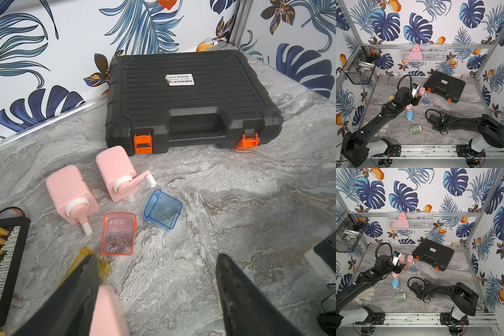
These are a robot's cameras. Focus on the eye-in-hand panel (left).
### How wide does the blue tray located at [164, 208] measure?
2.5 in

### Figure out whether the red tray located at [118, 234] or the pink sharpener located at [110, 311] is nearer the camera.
the pink sharpener

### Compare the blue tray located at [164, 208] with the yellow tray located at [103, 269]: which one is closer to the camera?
the yellow tray

